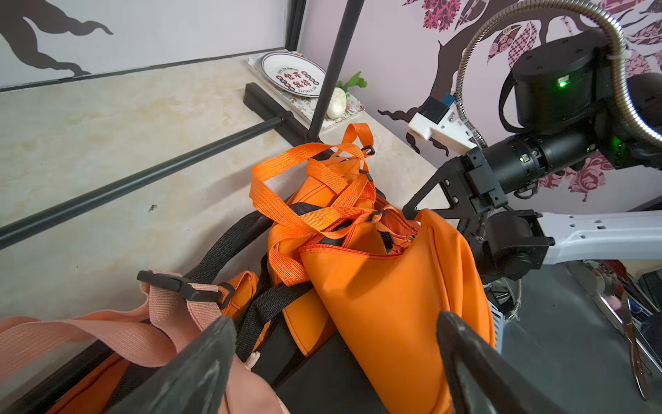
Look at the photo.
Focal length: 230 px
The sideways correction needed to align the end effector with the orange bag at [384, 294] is 45 mm to the right.
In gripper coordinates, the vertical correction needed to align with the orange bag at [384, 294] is 72 mm down.
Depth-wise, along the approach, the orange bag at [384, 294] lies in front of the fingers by 82 mm.
